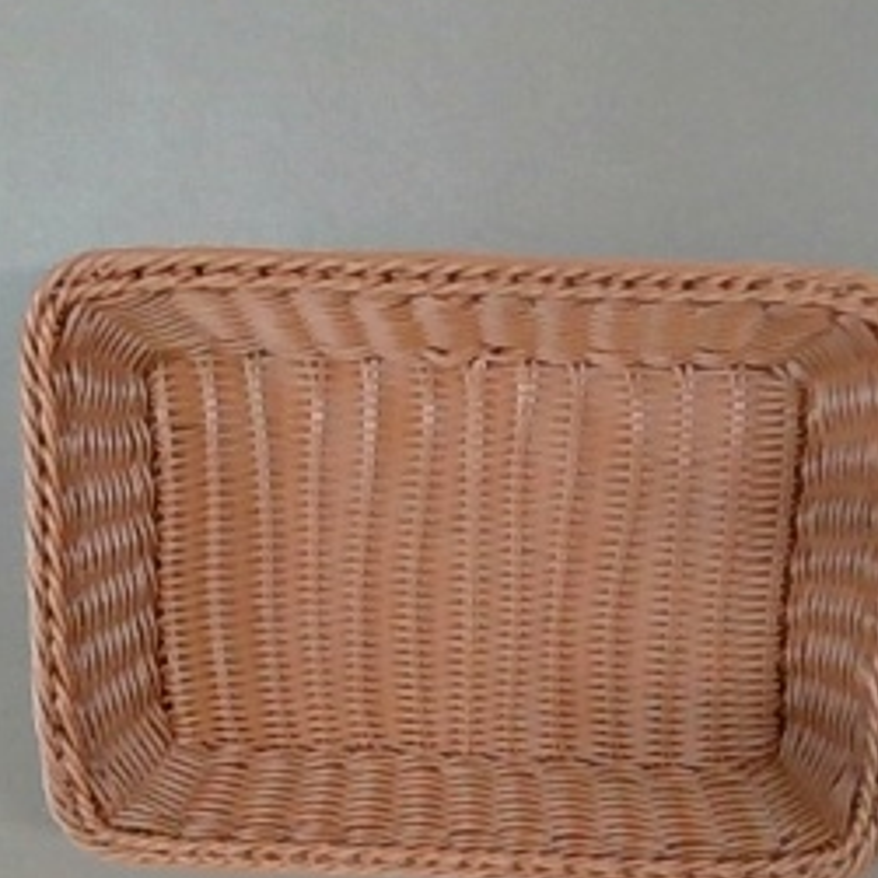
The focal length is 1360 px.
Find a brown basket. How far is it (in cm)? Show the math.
Pixel: (445, 564)
Endpoints: (459, 874), (479, 259)
Size in pixels = sqrt((479 - 459)^2 + (874 - 259)^2) = 615 px
Physical size: about 24.3 cm
Depth = focal length * physical size / size in pixels = 1360 * 24.3 / 615 = 53.7 cm
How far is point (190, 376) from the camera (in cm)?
57.4
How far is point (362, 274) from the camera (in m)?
0.51
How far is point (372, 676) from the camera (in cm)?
60.1
